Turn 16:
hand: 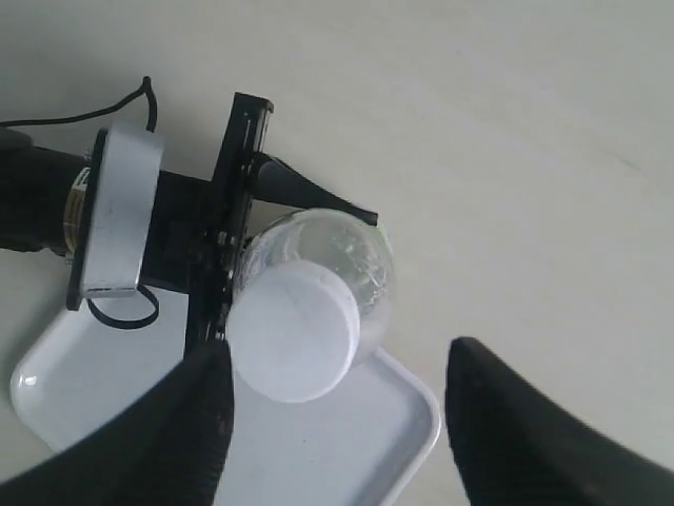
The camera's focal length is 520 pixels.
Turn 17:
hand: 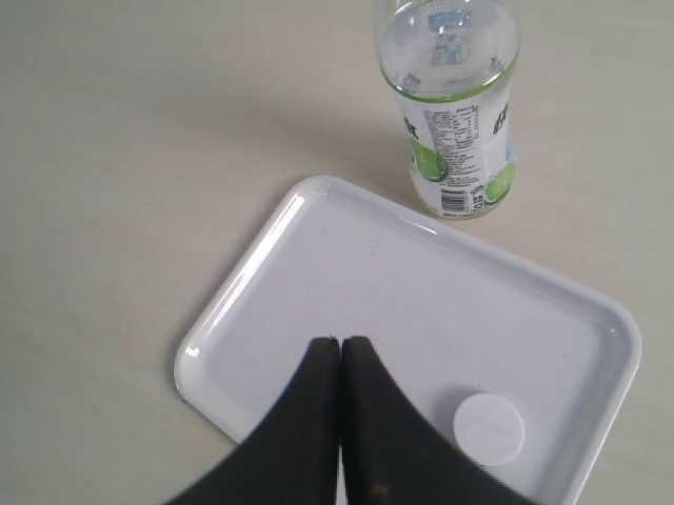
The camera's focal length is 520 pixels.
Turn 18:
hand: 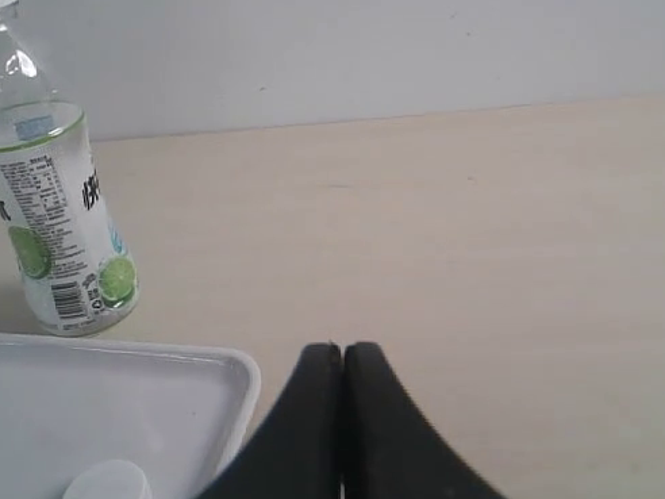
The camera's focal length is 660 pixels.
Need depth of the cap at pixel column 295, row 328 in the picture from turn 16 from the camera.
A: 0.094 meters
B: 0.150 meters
B
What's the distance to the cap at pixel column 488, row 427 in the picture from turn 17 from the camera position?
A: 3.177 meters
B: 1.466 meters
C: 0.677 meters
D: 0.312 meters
D
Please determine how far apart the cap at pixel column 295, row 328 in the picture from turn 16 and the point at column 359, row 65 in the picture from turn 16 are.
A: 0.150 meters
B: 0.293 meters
B
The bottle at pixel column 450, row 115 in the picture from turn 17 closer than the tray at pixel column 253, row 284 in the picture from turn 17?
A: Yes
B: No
A
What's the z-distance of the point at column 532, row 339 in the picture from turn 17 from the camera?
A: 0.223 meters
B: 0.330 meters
B
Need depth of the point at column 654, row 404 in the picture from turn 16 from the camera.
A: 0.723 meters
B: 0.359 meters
B
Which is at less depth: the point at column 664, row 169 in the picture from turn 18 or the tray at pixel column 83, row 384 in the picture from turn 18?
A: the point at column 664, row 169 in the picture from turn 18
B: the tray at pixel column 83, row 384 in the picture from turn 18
B
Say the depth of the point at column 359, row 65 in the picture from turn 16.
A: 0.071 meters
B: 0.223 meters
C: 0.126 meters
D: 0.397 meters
D
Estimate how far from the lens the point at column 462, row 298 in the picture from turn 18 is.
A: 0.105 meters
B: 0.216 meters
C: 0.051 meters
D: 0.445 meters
D
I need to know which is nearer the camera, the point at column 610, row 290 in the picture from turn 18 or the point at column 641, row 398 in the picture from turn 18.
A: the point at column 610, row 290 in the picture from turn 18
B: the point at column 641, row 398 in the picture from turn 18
B
